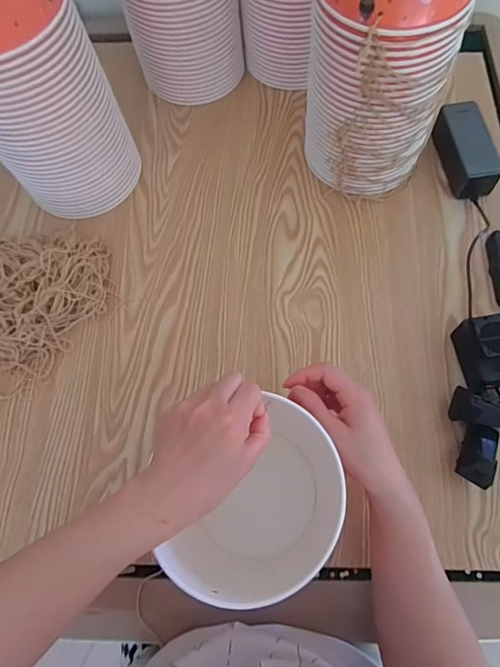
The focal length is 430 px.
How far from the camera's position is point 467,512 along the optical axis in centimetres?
44.7

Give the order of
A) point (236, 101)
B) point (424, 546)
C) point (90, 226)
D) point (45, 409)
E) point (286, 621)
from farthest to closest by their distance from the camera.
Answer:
point (236, 101) → point (90, 226) → point (45, 409) → point (286, 621) → point (424, 546)

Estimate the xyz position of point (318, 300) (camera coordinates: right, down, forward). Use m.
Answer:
(0.090, -0.042, 0.548)

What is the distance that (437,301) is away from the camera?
53.2 centimetres

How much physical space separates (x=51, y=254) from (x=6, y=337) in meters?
0.11

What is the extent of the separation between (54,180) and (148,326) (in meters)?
0.22

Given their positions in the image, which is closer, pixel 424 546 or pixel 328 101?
pixel 424 546

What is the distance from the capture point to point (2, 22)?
386mm

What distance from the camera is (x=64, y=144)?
51.9cm

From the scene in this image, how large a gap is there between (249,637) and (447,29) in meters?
0.60

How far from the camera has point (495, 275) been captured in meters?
0.54

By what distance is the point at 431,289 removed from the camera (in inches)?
21.23

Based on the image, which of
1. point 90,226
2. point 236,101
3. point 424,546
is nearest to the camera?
point 424,546

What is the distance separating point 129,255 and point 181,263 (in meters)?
0.07

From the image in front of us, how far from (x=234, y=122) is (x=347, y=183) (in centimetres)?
21.5

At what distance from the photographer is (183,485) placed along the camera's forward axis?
12.23 inches

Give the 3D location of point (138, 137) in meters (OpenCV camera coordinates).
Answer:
(-0.168, -0.299, 0.663)

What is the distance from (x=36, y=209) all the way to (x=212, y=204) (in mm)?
254

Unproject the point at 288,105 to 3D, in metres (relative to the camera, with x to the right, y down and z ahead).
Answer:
(0.062, -0.359, 0.669)

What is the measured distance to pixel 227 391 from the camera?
0.33 metres

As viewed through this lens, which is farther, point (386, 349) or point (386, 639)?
point (386, 349)

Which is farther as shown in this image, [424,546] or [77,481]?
[77,481]

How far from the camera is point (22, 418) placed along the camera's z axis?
52.5 centimetres
